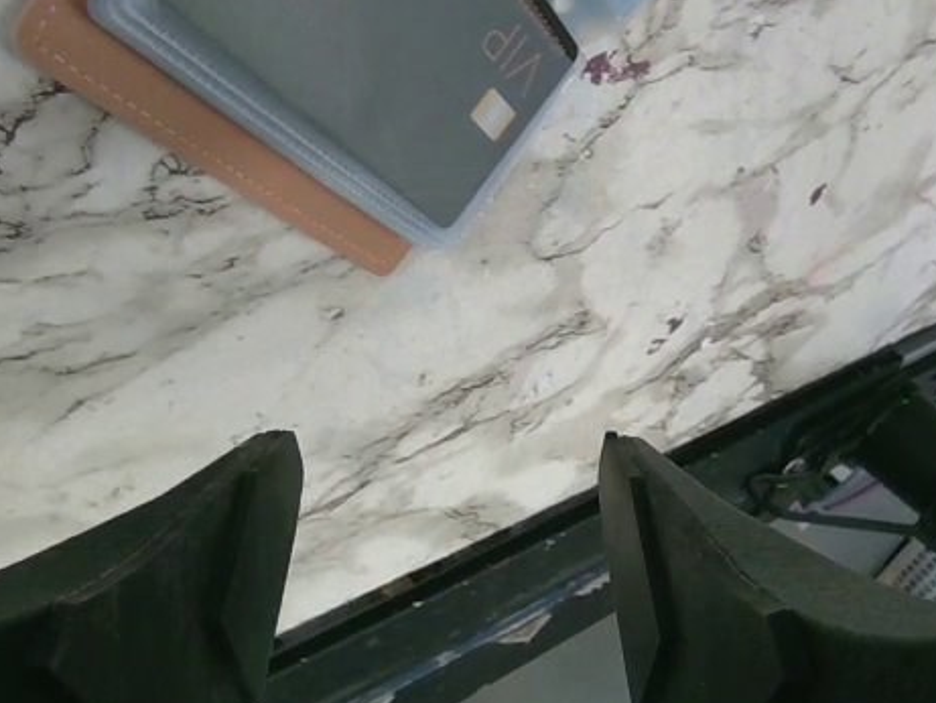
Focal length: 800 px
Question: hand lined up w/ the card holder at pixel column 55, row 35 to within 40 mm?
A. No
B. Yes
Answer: A

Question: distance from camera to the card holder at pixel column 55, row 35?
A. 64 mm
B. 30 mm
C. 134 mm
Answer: C

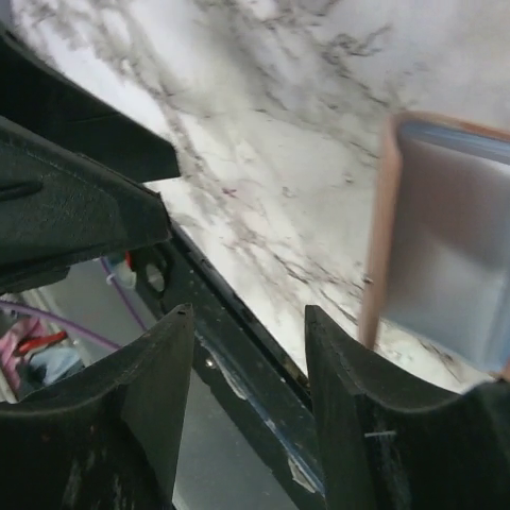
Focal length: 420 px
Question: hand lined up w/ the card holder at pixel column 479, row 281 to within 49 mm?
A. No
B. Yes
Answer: A

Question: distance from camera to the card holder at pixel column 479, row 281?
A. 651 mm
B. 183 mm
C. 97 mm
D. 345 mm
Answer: B

